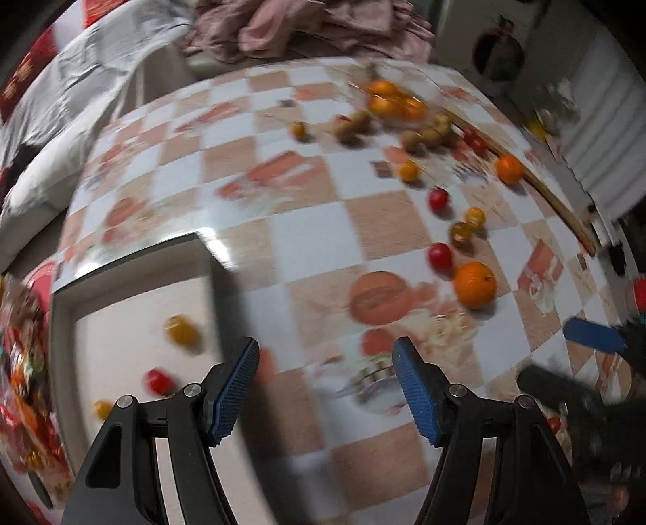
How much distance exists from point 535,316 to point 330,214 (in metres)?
0.224

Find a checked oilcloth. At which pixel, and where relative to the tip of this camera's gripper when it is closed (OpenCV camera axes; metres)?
(384, 226), offset (0.051, -0.077, 0.076)

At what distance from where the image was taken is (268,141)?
0.246 metres

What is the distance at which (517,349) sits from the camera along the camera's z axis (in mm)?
167

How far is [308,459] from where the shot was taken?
0.139 metres

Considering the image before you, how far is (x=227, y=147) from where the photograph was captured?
243 mm

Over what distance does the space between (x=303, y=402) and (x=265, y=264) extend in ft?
0.352

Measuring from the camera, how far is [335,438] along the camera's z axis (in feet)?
0.477

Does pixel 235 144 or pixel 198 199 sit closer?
pixel 198 199

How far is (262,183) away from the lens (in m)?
0.222

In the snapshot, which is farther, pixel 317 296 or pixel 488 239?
pixel 488 239

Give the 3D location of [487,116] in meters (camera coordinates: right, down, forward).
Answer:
(0.282, -0.278, 0.298)

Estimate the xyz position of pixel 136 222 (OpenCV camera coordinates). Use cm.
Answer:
(-20.2, -5.7, 20.6)

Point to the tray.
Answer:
(61, 318)

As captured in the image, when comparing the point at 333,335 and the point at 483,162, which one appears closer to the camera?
the point at 333,335

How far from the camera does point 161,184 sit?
0.738ft

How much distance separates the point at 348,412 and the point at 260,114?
341 mm

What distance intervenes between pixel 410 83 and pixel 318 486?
0.466 metres

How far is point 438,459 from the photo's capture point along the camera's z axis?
136 millimetres
